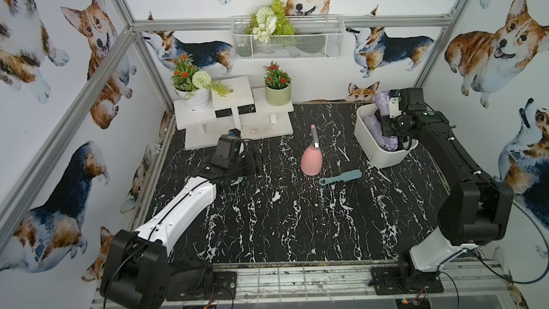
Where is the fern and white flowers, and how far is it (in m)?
(268, 22), 0.805 m
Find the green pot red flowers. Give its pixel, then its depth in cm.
(278, 83), 92.6 cm
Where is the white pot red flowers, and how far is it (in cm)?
(194, 87), 89.8 cm
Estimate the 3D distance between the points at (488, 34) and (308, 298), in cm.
100.3
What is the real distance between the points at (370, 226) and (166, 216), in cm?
67.6
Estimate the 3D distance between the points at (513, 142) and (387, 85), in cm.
56.7
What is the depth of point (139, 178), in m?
1.005
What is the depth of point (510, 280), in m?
0.749
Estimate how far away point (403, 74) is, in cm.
115.7
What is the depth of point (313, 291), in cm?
74.3
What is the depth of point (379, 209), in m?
0.904
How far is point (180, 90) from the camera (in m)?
0.902
